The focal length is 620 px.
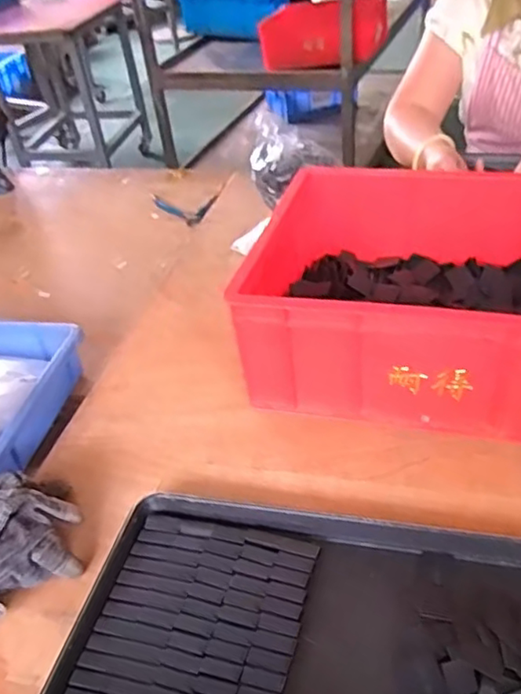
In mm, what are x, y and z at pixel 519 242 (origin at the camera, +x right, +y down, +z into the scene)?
(311, -120, 762)

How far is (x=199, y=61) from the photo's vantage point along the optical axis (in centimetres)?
273.8

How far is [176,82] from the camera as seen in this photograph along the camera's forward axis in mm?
2736

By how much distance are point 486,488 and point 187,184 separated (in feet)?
2.88

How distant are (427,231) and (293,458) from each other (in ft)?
1.16

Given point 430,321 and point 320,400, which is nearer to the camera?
point 430,321

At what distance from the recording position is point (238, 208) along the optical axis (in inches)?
43.11

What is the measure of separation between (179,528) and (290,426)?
173mm

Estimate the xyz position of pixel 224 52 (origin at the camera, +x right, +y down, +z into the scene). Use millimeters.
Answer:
(-137, -1129, 2697)

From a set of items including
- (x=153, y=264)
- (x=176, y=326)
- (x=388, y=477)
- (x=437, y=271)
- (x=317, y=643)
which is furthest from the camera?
(x=153, y=264)

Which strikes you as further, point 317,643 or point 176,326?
point 176,326

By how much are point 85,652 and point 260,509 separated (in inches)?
7.47

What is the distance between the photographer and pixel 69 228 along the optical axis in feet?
3.79

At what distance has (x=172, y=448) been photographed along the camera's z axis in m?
0.66

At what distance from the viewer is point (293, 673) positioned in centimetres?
42.9

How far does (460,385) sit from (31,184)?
104.3 cm

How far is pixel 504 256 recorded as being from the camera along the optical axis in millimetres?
773

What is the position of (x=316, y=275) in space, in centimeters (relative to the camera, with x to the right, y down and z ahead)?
(6.8, -8.0, 76.8)

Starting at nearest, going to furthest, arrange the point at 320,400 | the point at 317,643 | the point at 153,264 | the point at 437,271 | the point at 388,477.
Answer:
1. the point at 317,643
2. the point at 388,477
3. the point at 320,400
4. the point at 437,271
5. the point at 153,264

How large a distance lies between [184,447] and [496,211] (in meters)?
0.46

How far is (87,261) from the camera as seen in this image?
3.479 ft

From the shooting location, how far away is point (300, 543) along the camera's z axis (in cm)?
52.4

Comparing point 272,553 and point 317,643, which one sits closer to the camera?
point 317,643
